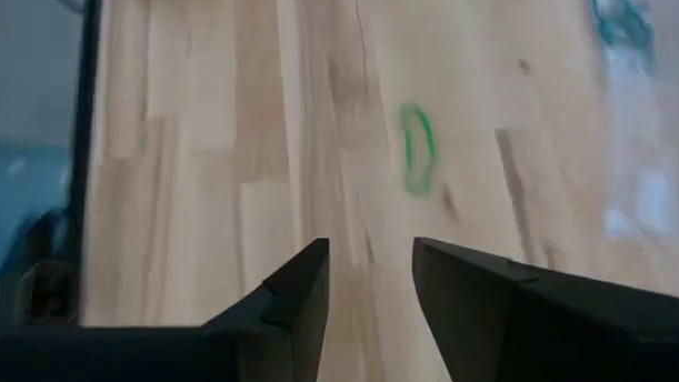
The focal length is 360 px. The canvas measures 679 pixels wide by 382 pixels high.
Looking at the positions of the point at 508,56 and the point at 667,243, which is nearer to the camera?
the point at 667,243

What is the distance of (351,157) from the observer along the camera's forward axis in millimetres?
308

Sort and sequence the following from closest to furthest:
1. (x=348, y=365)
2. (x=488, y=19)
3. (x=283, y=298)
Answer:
(x=283, y=298), (x=348, y=365), (x=488, y=19)

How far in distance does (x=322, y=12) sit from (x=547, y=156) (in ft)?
0.792

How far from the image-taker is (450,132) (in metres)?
0.307

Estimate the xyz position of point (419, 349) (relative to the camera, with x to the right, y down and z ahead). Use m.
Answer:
(0.059, 0.117, 0.267)

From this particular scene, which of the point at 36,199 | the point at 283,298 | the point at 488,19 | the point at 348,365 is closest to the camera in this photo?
the point at 283,298

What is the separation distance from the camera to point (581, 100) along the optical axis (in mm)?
305

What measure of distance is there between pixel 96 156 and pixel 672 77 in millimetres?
510

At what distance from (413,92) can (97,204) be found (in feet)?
0.976

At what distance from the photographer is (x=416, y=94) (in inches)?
12.52

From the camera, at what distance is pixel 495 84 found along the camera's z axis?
31.5 centimetres

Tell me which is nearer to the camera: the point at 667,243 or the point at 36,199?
the point at 667,243

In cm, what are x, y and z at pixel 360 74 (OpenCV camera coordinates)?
(1.9, -10.5, 32.7)

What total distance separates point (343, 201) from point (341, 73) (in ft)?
0.392

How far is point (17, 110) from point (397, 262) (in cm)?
39.0

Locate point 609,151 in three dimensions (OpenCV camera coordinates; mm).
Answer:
(219, -32, 292)

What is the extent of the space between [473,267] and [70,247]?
34.3 centimetres

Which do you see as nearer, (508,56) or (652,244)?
(652,244)

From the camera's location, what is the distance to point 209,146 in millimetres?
321

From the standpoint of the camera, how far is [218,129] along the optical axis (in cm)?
32.4

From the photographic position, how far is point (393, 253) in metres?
0.286

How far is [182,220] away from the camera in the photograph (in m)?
0.305
